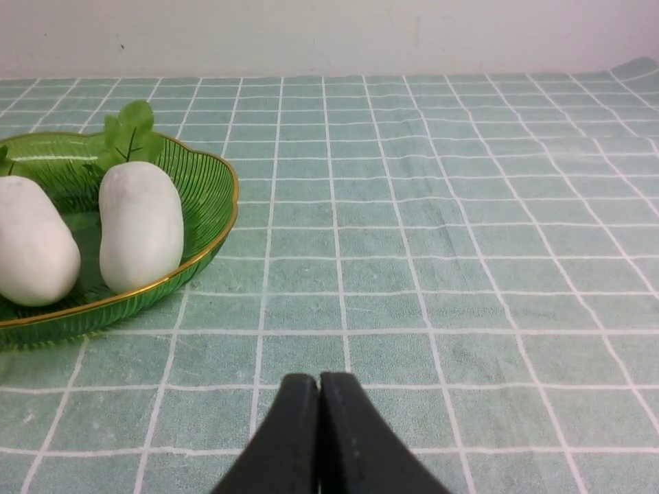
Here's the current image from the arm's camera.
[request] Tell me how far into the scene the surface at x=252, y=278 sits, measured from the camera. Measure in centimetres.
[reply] about 39.7 cm
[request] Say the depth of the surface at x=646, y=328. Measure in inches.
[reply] about 14.3 in
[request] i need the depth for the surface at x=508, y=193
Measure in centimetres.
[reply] about 49.7 cm
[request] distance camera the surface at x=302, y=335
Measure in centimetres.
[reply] about 35.1 cm
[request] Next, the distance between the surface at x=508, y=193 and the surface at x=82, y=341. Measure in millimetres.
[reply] about 332 mm
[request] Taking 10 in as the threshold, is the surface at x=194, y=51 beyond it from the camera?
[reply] yes
